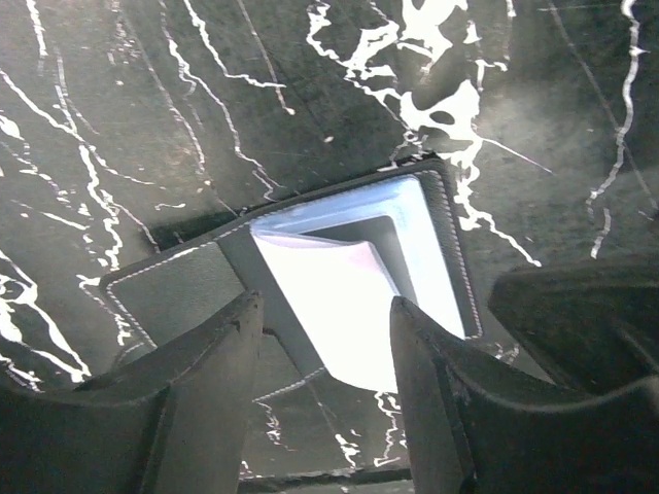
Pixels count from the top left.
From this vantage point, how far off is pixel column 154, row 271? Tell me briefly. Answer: About 0.217 m.
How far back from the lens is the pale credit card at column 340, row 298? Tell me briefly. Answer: That's 0.204 m.
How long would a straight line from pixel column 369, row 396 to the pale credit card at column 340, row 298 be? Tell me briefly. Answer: ~0.093 m
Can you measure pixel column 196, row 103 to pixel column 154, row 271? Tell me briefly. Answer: Approximately 0.090 m.
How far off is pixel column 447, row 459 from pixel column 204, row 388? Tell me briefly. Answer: I get 0.047 m.
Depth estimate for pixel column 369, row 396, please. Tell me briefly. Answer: Around 0.267 m.
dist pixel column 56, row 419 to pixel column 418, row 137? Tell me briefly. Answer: Around 0.151 m, point to point.
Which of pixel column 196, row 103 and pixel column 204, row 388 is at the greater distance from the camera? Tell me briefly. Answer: Pixel column 196, row 103 is more distant.
